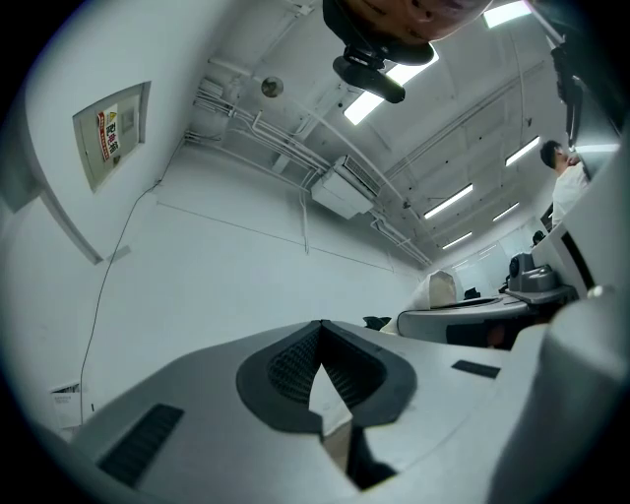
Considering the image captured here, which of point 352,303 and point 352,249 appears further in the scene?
point 352,249

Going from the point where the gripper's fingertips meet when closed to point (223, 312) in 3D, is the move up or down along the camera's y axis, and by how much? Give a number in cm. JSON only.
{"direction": "down", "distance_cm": 39.1}

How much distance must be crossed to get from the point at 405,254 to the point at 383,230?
7.959 ft

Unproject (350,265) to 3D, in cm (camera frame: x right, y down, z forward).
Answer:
(49.7, 23.6, 218.9)

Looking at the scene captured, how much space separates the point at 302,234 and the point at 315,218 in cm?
45.7

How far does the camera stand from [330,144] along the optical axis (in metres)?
1.840

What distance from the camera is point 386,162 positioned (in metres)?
2.144

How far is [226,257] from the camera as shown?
3.584 ft

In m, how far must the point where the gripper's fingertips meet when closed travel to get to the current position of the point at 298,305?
1.322

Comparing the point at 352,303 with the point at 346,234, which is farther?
the point at 346,234

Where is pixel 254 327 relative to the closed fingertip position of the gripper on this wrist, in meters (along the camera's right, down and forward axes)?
(-0.482, 0.530, 0.881)

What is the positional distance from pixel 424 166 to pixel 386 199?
1073mm

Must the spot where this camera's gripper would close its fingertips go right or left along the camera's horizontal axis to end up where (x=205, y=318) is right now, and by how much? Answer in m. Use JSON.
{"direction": "left", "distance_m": 0.757}

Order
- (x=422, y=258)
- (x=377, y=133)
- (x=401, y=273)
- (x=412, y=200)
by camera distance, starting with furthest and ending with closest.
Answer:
1. (x=422, y=258)
2. (x=401, y=273)
3. (x=412, y=200)
4. (x=377, y=133)

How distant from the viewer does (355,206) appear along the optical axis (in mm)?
2194

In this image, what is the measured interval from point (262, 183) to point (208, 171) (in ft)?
2.111

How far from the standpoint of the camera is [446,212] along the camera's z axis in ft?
12.304

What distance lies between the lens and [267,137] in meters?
1.378

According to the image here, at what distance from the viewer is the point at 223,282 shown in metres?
0.997

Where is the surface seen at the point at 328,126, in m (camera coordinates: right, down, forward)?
(0.107, -1.266, 1.267)

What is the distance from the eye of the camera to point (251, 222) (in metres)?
1.387

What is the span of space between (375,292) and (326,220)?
4.703ft

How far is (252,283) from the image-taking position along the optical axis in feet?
3.750

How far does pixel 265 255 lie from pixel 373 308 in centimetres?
173.9

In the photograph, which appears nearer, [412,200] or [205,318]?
[205,318]

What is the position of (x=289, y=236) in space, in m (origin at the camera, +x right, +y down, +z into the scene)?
(-0.314, -0.146, 1.651)

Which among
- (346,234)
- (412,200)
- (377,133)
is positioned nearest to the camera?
(377,133)
